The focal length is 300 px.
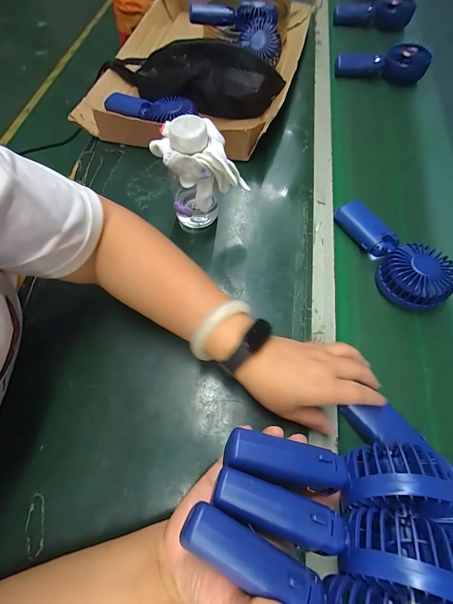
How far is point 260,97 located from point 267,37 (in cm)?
14.3

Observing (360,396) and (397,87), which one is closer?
(360,396)

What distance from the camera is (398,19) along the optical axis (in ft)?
2.333

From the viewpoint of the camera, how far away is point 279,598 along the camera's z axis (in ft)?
0.613

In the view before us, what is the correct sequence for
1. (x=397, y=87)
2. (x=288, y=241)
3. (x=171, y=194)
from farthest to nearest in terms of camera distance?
(x=397, y=87) > (x=171, y=194) > (x=288, y=241)

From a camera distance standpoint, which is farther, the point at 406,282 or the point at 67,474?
the point at 406,282

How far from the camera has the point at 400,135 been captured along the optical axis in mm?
746

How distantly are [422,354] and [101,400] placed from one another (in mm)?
398

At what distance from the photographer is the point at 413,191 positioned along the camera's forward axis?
2.725ft

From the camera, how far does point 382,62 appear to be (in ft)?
2.005

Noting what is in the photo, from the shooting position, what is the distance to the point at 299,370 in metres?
0.286

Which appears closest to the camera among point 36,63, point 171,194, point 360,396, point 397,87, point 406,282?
point 360,396

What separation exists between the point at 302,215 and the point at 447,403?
0.302 m

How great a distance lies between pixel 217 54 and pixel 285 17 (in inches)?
11.58

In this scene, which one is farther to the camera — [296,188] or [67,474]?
[296,188]

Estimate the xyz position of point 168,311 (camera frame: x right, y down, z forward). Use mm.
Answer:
(-60, 9, 305)

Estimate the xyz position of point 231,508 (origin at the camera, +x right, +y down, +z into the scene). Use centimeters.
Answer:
(0.3, 14.4, 21.5)

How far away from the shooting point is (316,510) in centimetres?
21.7

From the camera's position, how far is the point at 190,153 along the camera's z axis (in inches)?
12.81

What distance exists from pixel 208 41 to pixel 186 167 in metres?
0.335

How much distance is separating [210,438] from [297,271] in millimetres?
238

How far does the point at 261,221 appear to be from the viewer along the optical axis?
0.449 m

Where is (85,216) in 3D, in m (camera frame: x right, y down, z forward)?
(-0.132, -0.080, 0.273)
